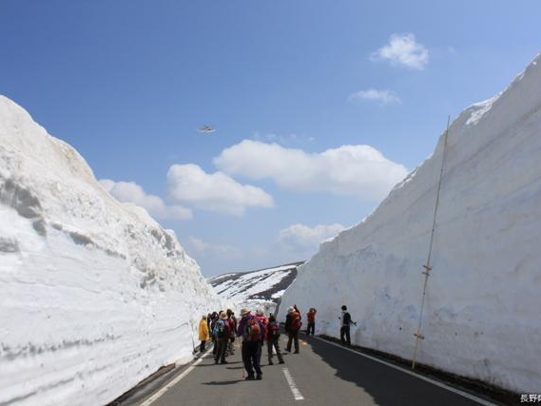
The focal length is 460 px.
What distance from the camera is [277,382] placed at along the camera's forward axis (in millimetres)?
9248

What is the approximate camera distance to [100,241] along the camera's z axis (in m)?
8.96

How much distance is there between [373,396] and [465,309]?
3.28 metres

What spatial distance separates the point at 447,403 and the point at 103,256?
21.4 ft

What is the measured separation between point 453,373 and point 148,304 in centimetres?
744

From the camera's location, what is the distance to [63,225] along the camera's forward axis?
7.34 m

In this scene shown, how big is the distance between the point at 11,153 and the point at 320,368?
27.0ft

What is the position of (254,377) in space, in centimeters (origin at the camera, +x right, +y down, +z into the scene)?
(-35, 383, 1009)

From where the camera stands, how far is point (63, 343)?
21.1ft

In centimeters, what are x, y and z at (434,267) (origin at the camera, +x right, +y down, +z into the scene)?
(436, 173, 1213)

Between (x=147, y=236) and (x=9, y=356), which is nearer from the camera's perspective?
(x=9, y=356)

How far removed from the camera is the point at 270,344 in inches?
495

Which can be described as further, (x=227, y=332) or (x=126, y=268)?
(x=227, y=332)

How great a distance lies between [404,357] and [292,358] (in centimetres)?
329

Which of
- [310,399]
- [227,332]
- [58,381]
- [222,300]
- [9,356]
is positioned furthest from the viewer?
[222,300]

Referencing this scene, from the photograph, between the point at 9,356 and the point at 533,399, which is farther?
the point at 533,399

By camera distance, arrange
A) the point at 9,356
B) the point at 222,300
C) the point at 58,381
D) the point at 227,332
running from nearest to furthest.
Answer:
the point at 9,356 → the point at 58,381 → the point at 227,332 → the point at 222,300

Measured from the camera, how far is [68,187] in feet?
27.3

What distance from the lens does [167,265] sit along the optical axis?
17.1 m

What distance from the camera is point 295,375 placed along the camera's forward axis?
33.5 ft

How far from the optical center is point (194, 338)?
2116cm

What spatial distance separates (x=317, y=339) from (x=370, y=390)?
15109 millimetres

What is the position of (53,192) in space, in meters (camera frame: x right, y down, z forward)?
(-3.48, -0.17, 7.45)
